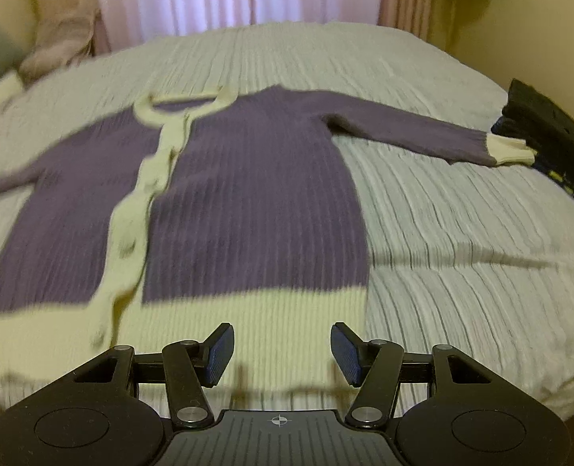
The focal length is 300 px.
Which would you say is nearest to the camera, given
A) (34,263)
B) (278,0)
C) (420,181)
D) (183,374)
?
(183,374)

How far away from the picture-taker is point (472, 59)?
138.3cm

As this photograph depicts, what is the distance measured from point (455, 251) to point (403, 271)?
6.5 cm

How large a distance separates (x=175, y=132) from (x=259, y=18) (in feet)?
5.06

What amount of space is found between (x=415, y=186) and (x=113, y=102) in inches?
25.36

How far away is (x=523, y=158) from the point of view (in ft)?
1.19

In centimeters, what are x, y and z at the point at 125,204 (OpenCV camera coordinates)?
(-16.2, -3.1, 26.4)

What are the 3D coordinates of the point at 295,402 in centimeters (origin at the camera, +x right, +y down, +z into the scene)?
(0.6, 10.3, 15.8)

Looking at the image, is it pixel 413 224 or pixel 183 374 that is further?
pixel 413 224

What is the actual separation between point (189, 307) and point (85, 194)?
225 millimetres

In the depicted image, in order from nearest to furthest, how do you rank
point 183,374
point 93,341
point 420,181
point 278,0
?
point 183,374 < point 93,341 < point 420,181 < point 278,0

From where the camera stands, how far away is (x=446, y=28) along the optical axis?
55.92 inches

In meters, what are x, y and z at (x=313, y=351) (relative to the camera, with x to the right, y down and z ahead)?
(0.017, 0.075, 0.176)

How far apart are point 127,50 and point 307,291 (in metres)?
1.32

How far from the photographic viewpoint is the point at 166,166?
31.8cm

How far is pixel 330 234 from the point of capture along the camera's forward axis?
0.24 m

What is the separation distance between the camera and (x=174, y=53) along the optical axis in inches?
30.88

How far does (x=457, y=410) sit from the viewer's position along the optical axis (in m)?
0.05

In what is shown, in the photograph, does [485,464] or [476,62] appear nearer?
[485,464]

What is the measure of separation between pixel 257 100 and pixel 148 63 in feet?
1.86

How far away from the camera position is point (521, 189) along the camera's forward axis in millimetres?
323

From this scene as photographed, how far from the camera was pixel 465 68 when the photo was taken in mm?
700
